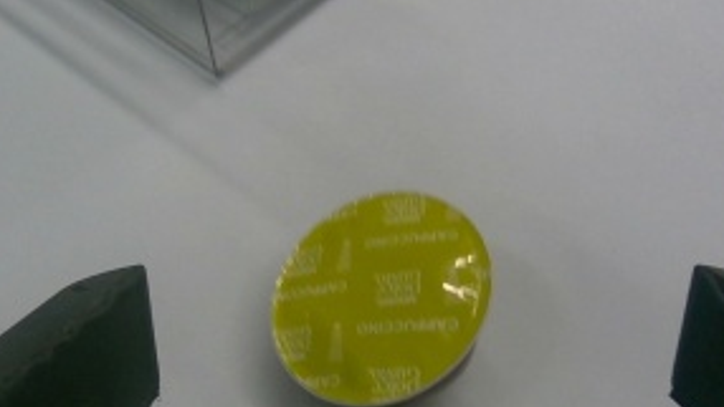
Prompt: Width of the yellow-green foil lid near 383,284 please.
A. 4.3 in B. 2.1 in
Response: B.

